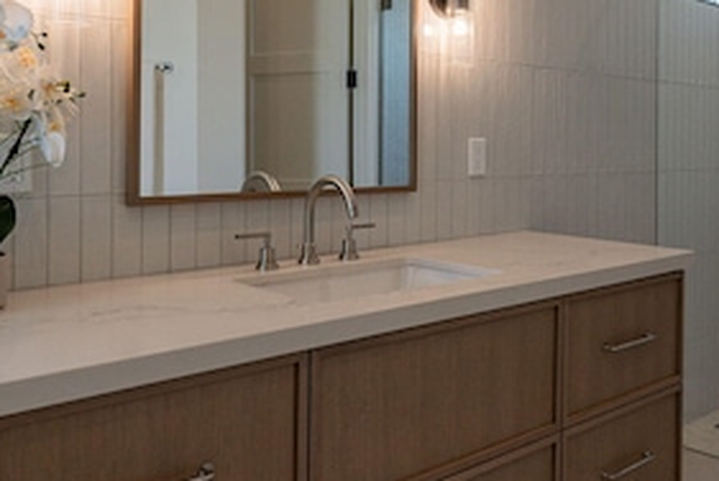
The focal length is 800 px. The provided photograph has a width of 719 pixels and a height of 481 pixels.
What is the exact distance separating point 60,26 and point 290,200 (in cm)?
64

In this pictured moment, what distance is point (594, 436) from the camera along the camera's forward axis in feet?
6.13

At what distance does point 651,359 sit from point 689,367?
129 cm

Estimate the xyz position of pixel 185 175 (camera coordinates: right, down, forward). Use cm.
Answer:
(-36, -15, 176)

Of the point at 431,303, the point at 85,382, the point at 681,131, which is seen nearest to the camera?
the point at 85,382

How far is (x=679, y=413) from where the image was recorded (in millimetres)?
2109

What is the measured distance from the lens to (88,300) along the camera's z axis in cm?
151

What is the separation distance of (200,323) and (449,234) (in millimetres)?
1124

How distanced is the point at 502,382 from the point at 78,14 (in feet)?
3.65

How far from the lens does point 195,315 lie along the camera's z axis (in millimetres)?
1369

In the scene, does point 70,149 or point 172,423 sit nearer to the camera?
point 172,423

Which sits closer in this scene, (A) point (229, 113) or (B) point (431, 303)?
(B) point (431, 303)

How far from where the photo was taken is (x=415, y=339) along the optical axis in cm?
148

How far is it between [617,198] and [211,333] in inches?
79.3

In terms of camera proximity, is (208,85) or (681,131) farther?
(681,131)

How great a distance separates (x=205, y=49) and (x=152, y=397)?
85 centimetres

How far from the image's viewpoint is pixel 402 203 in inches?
86.0

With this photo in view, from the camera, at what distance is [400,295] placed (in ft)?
4.97

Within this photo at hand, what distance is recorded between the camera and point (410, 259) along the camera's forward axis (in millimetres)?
1992

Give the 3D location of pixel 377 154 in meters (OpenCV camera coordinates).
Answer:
(0.05, -0.23, 2.11)

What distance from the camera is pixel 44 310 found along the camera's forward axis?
1421mm

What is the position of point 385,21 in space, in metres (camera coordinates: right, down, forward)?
(0.07, -0.59, 2.08)

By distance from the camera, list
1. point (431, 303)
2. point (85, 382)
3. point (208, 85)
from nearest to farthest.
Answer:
point (85, 382), point (431, 303), point (208, 85)
